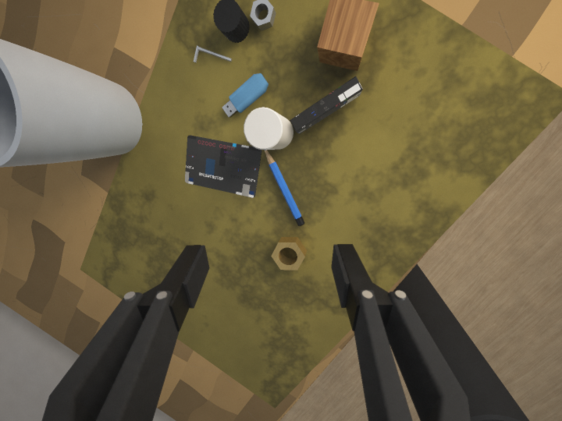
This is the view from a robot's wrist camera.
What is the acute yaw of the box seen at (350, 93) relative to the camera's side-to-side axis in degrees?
Approx. 31°
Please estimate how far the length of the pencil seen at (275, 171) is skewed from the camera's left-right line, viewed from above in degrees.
Approx. 64°
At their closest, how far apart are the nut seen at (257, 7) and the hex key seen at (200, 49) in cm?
Approx. 3.7 cm
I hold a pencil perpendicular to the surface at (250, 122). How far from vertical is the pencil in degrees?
Approx. 0°
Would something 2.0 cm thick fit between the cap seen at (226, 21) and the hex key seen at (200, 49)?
No
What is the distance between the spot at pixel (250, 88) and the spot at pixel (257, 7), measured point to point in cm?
Approx. 6.6 cm
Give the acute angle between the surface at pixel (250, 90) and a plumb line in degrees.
Approx. 90°
